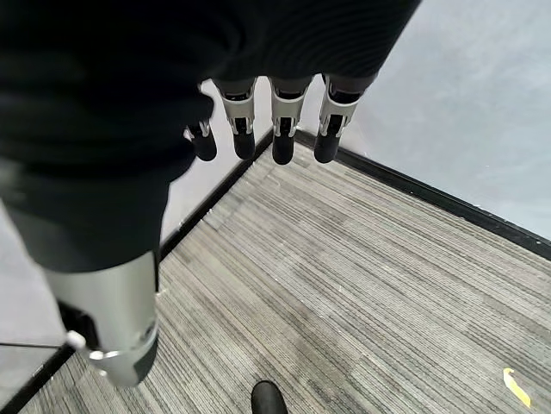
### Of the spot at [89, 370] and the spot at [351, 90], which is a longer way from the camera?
spot at [89, 370]

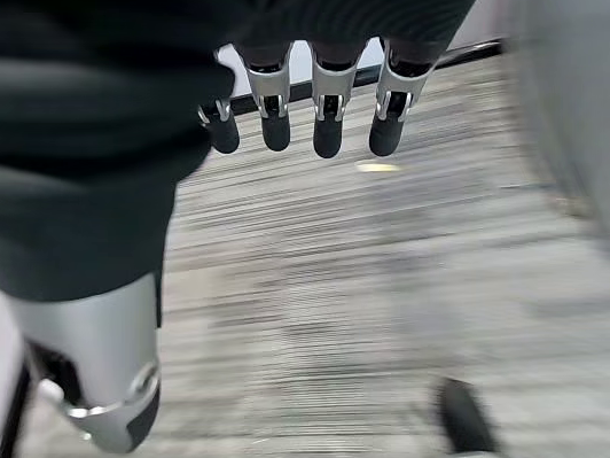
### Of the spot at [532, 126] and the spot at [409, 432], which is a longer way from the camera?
spot at [532, 126]

